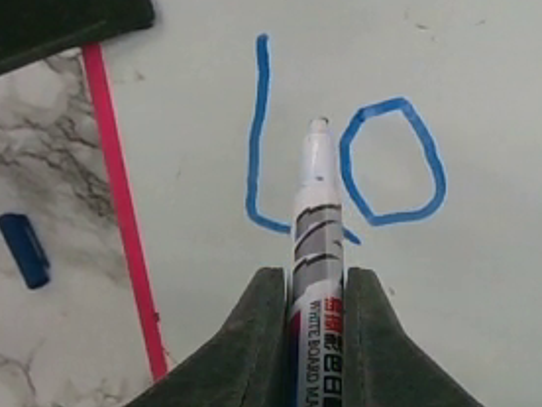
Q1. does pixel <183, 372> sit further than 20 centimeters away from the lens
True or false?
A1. false

